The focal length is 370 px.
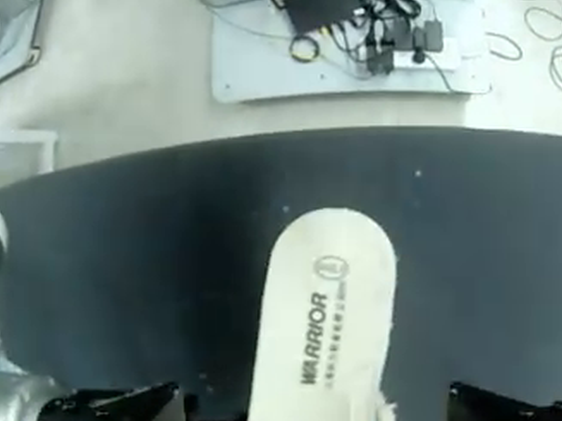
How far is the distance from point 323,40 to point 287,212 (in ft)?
2.56

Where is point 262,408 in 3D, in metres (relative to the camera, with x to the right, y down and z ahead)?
(-0.012, 0.109, 0.181)

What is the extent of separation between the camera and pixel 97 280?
0.41 m

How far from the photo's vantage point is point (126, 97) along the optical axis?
3.928ft

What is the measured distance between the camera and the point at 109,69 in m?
1.22

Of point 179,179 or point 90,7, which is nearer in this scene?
point 179,179

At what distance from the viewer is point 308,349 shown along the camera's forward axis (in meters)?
0.18

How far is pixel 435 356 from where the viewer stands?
0.31m

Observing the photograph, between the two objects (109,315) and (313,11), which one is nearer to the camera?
(109,315)

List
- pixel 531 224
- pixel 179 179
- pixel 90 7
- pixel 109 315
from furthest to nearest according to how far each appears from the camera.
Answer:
pixel 90 7, pixel 109 315, pixel 179 179, pixel 531 224

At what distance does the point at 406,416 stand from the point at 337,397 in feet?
0.72

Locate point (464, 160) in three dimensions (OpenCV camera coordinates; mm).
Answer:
(162, -49, 294)

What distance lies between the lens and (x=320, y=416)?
6.89 inches

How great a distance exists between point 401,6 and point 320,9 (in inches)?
8.77

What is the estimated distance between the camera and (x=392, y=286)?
170 millimetres

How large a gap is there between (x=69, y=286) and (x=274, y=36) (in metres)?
0.85

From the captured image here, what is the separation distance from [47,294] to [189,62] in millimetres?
915

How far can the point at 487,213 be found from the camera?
0.959 feet

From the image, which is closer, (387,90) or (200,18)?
(387,90)

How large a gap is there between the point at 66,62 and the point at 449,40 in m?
1.44

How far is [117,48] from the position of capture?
119.9 centimetres

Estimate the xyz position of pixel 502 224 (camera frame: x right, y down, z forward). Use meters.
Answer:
(0.202, 0.007, 0.289)

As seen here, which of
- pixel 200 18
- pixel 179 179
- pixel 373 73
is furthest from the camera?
pixel 200 18
